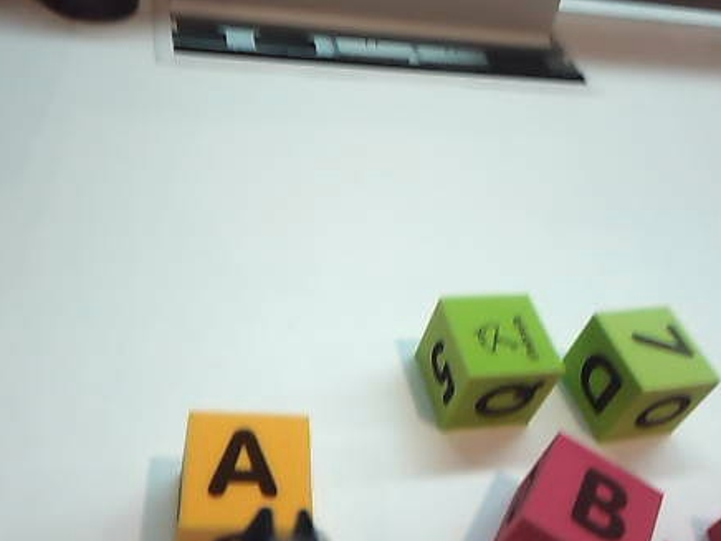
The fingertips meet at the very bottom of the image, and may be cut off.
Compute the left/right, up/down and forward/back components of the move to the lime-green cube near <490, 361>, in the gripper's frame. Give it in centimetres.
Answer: right by 7.3 centimetres, then down by 14.9 centimetres, then forward by 22.5 centimetres
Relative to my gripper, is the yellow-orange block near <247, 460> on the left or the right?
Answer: left
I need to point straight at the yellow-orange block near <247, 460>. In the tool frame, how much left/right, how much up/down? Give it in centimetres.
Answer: left by 3.5 centimetres, then down by 14.2 centimetres
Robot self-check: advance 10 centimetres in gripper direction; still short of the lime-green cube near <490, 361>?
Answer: yes
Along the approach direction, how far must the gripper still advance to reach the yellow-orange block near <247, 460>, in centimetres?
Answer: 15.3 centimetres
